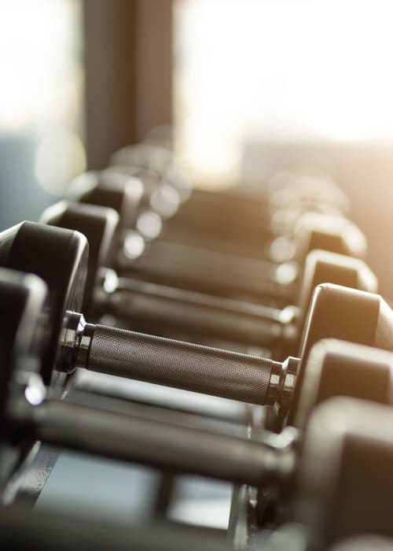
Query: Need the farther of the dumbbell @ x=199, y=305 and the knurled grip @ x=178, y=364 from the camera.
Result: My answer is the dumbbell.
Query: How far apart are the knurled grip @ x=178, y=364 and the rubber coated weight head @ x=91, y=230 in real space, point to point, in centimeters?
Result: I get 15.6 centimeters.
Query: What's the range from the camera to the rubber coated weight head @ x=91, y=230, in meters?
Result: 0.727 meters.
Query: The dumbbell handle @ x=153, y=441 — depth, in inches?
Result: About 20.4 inches from the camera.
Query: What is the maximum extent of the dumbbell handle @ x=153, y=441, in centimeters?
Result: It's 14.5 centimeters long.
